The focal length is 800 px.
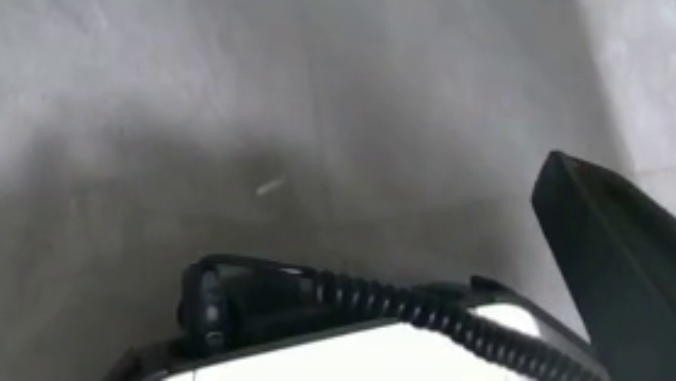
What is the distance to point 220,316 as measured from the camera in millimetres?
482

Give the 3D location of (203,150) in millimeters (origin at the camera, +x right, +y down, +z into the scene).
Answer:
(-116, -35, 684)

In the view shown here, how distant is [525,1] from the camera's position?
2.554 ft

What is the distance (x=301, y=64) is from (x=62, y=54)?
0.20 metres

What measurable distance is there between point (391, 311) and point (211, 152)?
0.859 feet

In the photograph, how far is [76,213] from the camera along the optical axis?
650 mm

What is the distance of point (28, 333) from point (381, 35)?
40.3 cm

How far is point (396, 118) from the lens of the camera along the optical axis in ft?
2.44

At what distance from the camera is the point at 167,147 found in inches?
26.44

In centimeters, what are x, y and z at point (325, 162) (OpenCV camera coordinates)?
(-1.3, -2.5, 72.4)

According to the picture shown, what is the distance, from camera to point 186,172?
2.231ft

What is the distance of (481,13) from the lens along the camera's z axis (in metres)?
0.76

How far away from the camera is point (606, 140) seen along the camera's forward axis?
2.706ft

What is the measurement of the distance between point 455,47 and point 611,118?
17.7cm

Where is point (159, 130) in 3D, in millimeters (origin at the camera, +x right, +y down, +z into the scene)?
(-151, -51, 668)

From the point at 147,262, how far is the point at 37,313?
10.4 centimetres

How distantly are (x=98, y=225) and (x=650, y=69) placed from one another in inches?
21.39

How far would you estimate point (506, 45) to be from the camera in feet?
2.54
